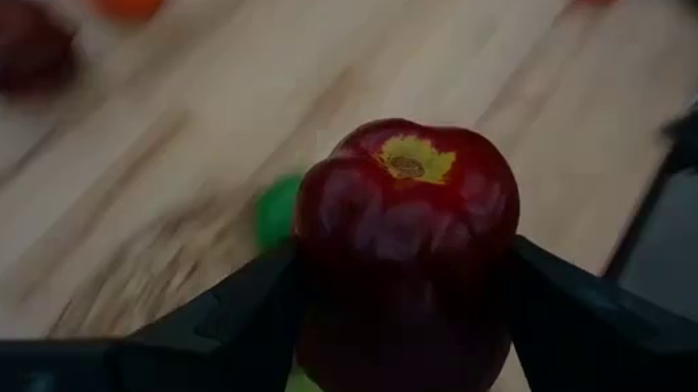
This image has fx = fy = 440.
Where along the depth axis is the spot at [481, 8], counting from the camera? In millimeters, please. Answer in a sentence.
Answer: Along the camera's viewing axis, the spot at [481, 8] is 461 mm out.
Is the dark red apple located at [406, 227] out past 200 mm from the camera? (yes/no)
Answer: No
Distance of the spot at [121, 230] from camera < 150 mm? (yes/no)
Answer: No
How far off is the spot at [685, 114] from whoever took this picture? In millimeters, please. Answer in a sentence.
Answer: The spot at [685, 114] sits 503 mm from the camera.
